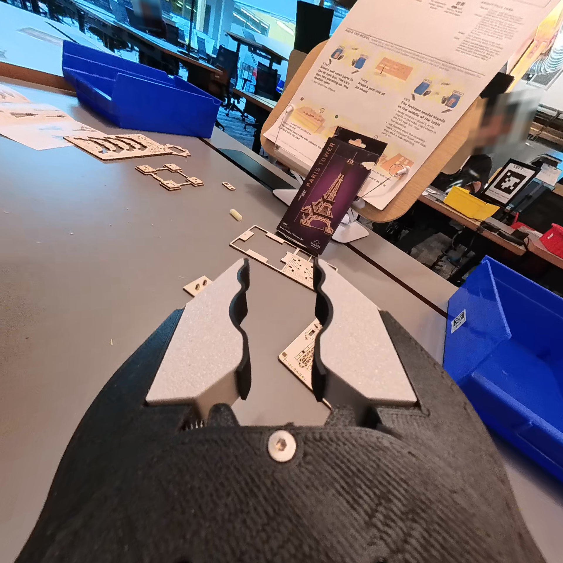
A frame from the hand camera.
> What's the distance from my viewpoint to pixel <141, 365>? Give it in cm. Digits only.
7.1
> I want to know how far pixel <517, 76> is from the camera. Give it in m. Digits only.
4.208
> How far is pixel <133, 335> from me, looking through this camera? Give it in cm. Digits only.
20.3
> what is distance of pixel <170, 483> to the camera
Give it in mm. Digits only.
44
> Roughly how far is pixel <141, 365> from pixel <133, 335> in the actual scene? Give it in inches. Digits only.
6.2
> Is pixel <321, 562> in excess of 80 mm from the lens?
no
